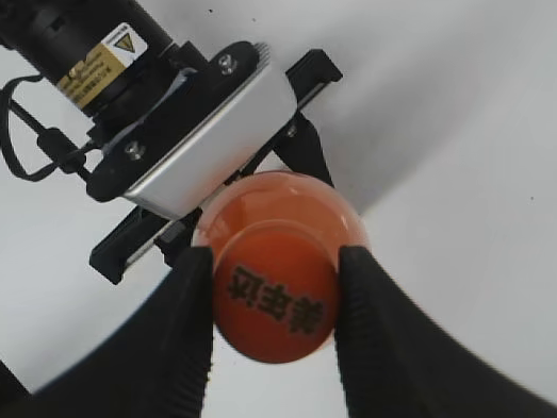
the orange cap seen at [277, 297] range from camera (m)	0.11
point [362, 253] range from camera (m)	0.11
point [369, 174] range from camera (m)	0.35
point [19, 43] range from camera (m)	0.21
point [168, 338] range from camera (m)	0.08
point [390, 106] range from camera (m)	0.35
